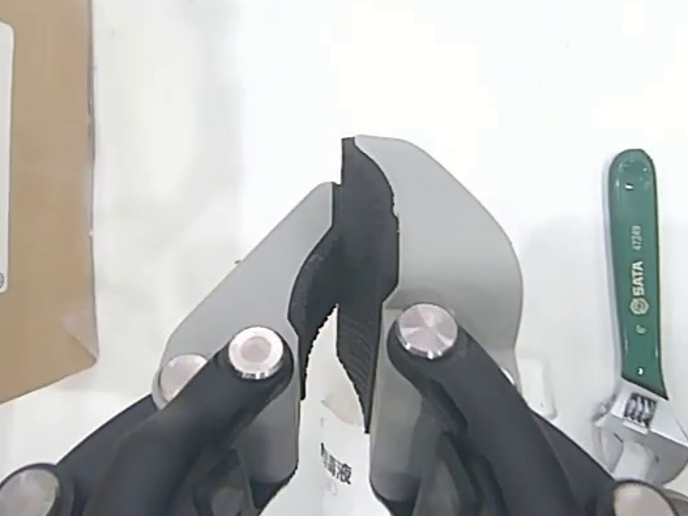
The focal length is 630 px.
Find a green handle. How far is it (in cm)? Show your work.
Location: (629, 199)
Endpoints: (629, 149), (641, 384)
Span in the image = sqrt((641 - 629)^2 + (384 - 149)^2) = 235 px
Real span: about 11.0 cm
Depth = focal length * real span / span in the image = 630 * 11.0 / 235 = 29.5 cm
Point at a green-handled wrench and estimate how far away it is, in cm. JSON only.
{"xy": [636, 425], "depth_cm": 28.8}
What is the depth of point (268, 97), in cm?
34.3
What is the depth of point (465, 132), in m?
0.32
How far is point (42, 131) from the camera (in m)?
0.33
